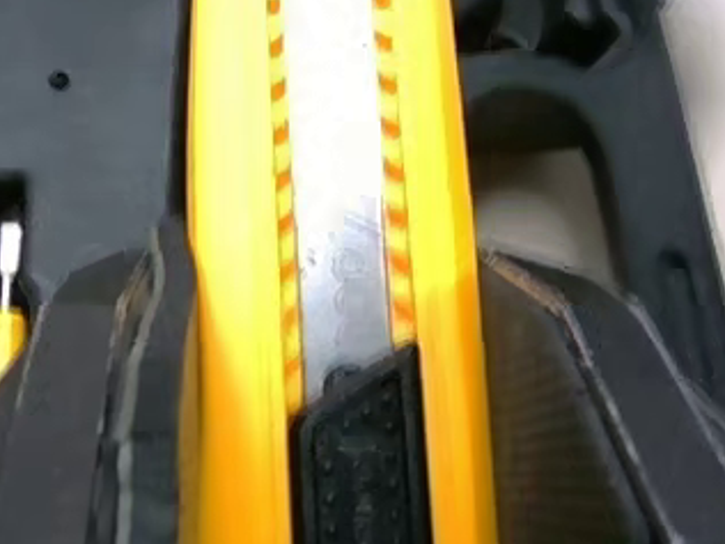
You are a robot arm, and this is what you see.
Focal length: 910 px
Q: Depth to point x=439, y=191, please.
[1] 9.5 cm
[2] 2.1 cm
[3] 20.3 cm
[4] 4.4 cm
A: 1
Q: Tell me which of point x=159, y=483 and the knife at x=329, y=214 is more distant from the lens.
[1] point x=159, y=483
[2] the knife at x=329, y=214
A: 2
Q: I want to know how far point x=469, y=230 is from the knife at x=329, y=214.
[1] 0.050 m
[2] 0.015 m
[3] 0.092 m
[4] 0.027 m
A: 2
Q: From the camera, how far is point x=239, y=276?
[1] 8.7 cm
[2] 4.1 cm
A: 1
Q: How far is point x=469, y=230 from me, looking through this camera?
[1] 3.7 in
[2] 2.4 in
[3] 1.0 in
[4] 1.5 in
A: 1
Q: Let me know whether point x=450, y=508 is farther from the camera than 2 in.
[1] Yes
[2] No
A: 1
